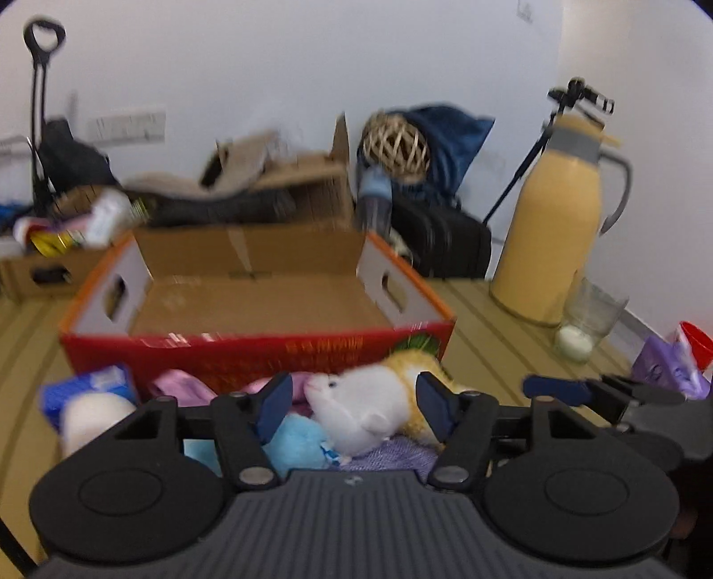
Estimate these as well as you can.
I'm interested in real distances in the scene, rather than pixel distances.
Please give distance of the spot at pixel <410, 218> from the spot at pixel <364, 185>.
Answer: I get 13.0 centimetres.
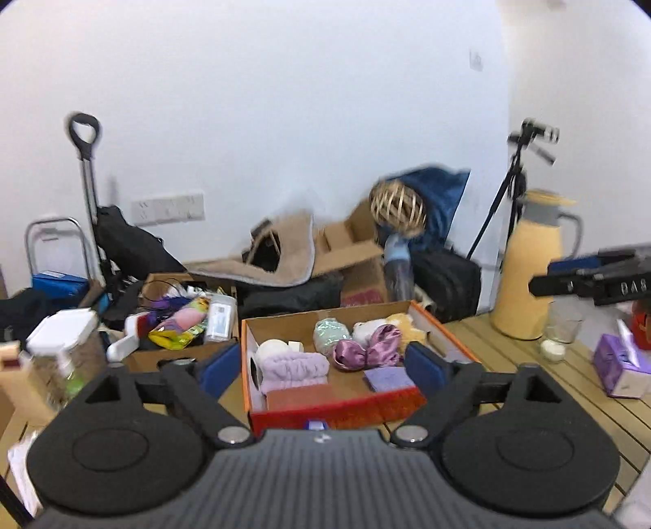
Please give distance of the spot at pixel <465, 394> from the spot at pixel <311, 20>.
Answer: I get 119.5 centimetres.
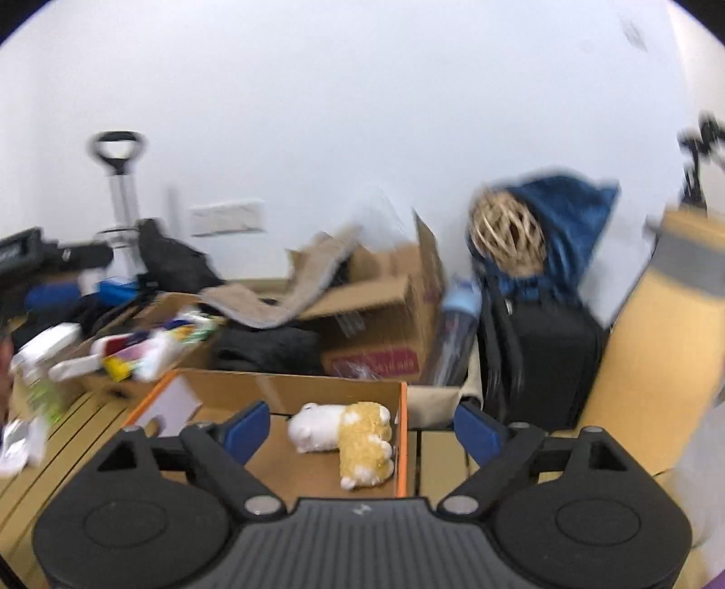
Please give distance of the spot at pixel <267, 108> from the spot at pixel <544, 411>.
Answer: I get 98.6 centimetres.
